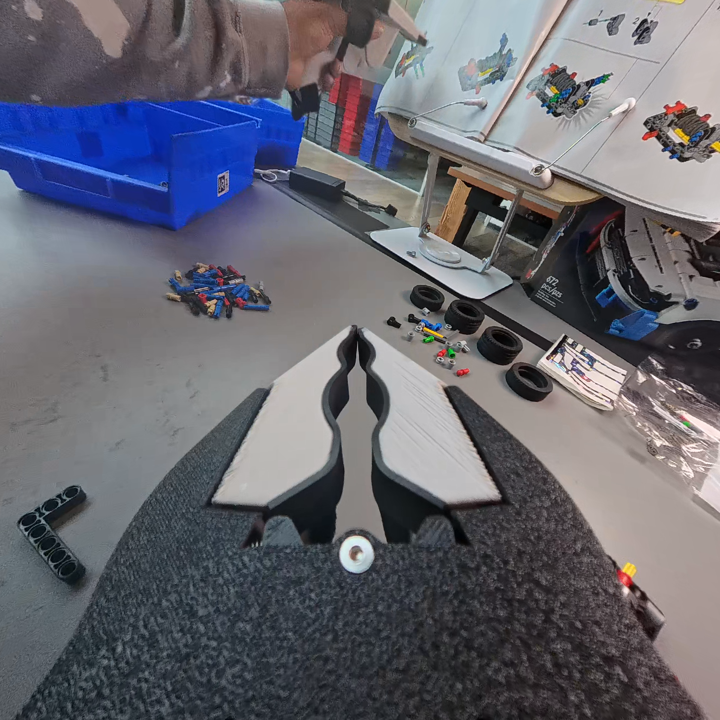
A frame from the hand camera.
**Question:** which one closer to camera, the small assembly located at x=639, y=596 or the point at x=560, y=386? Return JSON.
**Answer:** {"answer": "small assembly located at x=639, y=596"}

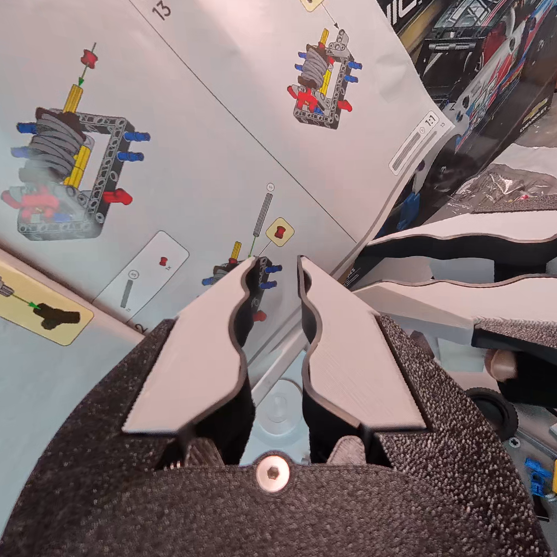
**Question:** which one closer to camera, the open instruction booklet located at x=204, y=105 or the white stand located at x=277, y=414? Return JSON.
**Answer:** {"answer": "open instruction booklet"}

